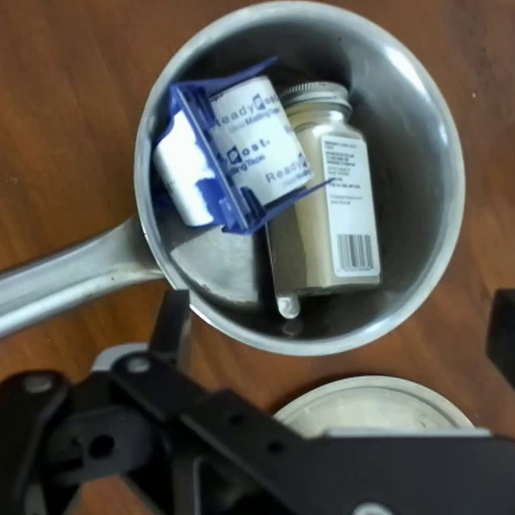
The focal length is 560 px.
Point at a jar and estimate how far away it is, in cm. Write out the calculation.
Location: (336, 198)
Edges: (304, 84), (329, 292)
Span in pixels = √((329 - 304)² + (292 - 84)²) = 209 px
True span ≈ 10.4 cm
Depth = focal length × true span / span in pixels = 560 × 10.4 / 209 = 27.9 cm
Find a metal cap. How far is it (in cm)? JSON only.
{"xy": [316, 95], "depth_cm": 27.7}
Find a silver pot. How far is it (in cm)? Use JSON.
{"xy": [419, 167], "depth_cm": 27.5}
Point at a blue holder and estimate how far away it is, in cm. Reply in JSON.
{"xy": [228, 200], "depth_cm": 22.3}
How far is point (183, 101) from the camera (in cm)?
21.5
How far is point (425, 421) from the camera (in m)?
0.333
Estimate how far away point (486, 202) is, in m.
0.361
